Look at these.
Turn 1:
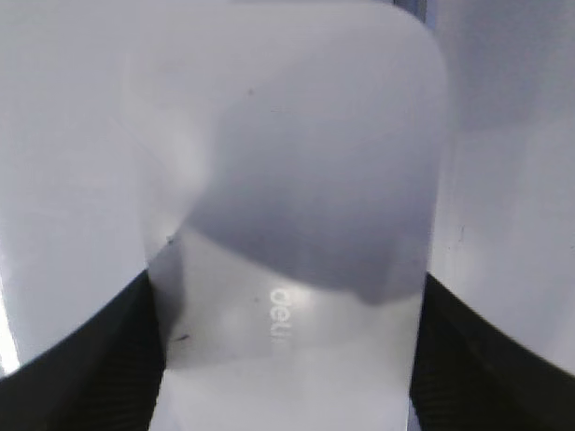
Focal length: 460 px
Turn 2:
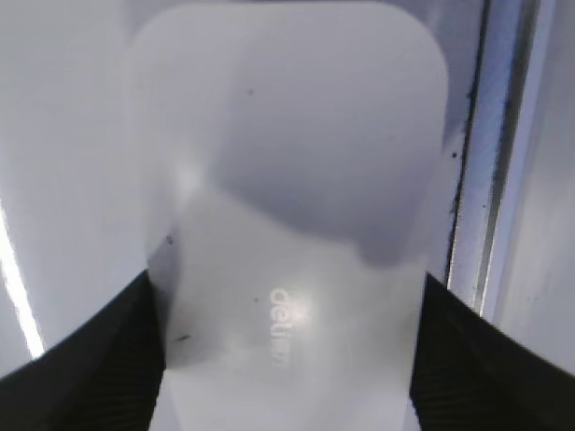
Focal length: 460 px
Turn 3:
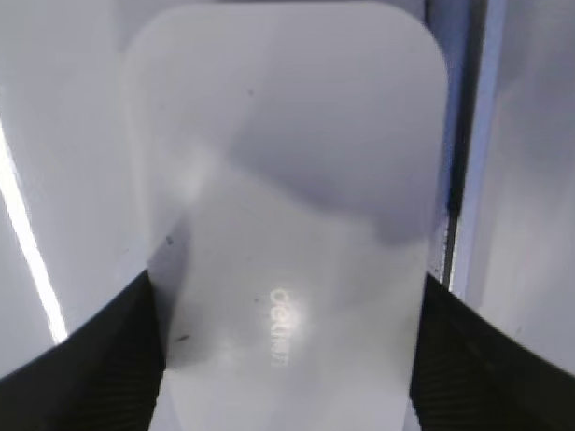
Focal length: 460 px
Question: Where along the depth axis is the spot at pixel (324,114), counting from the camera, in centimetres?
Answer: Roughly 8.5 centimetres.

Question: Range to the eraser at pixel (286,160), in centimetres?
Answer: 8.9 centimetres.

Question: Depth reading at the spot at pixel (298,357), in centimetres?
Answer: Close to 11.0 centimetres.

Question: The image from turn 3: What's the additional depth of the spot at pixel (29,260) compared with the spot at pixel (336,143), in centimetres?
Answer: Around 5.4 centimetres deeper.

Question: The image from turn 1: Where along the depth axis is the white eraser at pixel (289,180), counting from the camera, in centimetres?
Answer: Roughly 9.2 centimetres.

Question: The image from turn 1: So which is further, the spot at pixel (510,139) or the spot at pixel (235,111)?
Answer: The spot at pixel (510,139) is deeper.

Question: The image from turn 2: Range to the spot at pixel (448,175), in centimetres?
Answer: Approximately 14.2 centimetres.

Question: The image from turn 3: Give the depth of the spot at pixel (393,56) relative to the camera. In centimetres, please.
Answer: 8.1 centimetres, roughly.

